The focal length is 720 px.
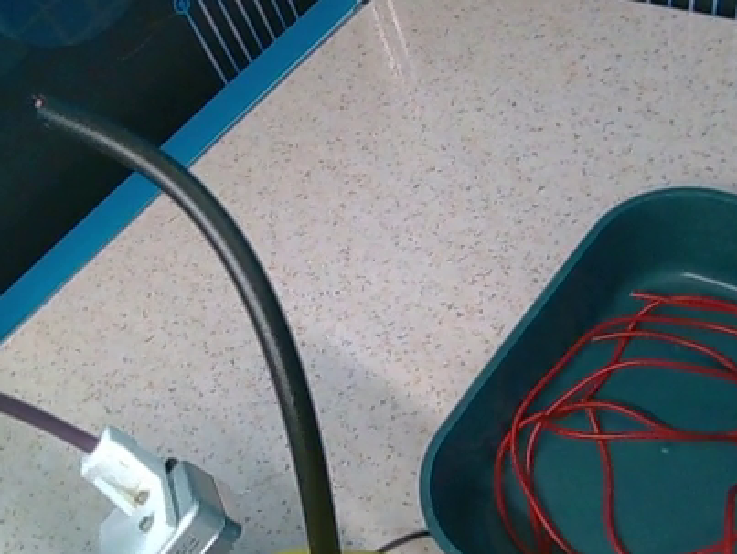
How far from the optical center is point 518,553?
14.65 inches

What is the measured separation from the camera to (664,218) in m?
0.416

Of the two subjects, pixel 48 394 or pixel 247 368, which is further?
pixel 48 394

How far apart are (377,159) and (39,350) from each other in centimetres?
32.7

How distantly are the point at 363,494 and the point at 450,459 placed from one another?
82 mm

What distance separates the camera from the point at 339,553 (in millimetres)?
78

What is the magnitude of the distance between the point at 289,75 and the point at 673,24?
13.39 inches

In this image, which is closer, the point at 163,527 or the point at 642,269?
the point at 163,527

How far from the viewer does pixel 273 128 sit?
0.670 meters

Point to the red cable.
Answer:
[670, 447]

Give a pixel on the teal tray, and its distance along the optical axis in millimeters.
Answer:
[469, 428], 373 millimeters

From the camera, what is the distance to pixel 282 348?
0.249 feet

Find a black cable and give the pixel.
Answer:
[267,337]

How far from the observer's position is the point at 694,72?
549mm

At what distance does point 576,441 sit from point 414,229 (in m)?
0.206

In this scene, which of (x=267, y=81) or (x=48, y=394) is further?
(x=267, y=81)

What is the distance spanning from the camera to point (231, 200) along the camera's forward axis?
627mm

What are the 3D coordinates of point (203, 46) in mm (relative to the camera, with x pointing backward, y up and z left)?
(-721, 230, 165)

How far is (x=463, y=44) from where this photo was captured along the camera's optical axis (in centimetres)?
65.5

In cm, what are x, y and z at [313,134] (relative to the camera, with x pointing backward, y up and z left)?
(-64.7, 12.6, 5.0)
